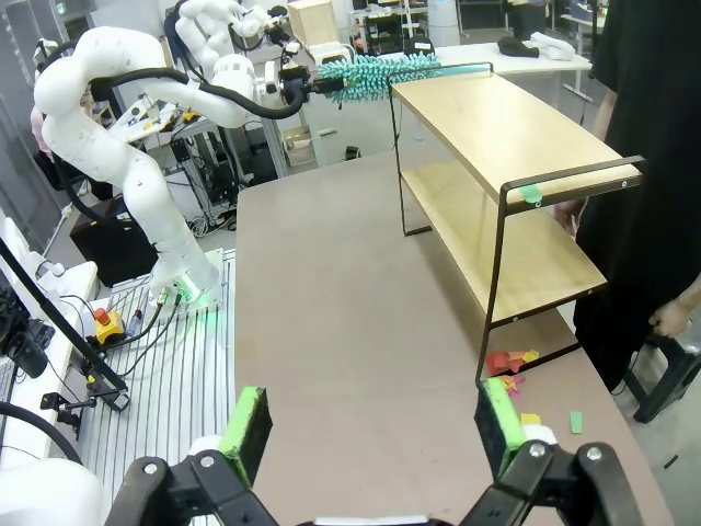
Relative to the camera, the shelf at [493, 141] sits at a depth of 0.415 meters.
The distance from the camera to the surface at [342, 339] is 0.701 meters.
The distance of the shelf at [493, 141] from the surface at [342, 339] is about 0.425 meters.
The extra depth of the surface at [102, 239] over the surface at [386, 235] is 1.344 meters.
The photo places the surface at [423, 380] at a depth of 0.597 meters.
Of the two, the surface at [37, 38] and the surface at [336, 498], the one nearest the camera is the surface at [336, 498].
